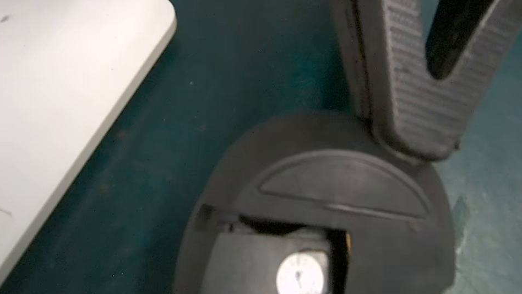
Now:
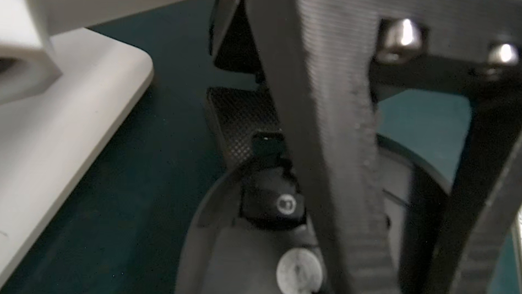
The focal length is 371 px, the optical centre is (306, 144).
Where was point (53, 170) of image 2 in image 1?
[63, 137]
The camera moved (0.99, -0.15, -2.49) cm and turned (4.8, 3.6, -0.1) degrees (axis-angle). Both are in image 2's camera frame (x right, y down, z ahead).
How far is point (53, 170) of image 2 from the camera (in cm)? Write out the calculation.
Match in image 1: (63, 137)
Lens distortion: small
Without the rotation = (63, 137) rotated by (-4.8, -3.6, 0.1) degrees = (28, 168)
Parallax in x = 28 - 53 = -25 px
Pixels from centre = 28 - 306 = -278 px
Depth = (focal length · move right - pixels from centre · move ahead) / parallax = (371 · 0.99 - (-278) · (-2.49)) / (-25) = (367.29 - 692.22) / (-25) = -324.93 / (-25) = 13.0 cm
